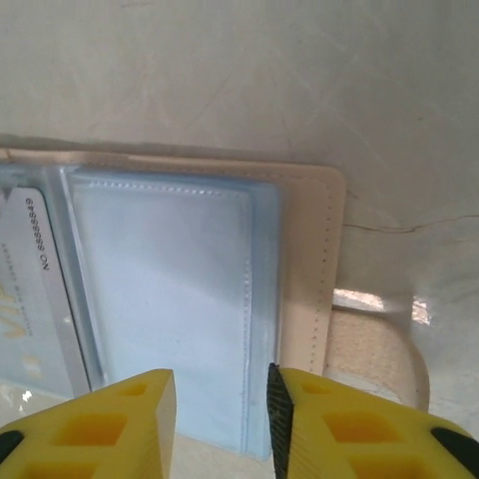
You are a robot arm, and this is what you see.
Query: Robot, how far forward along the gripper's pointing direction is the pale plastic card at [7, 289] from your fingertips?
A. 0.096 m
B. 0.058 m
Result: B.
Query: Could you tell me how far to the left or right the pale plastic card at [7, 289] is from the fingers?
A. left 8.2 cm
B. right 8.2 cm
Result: A.
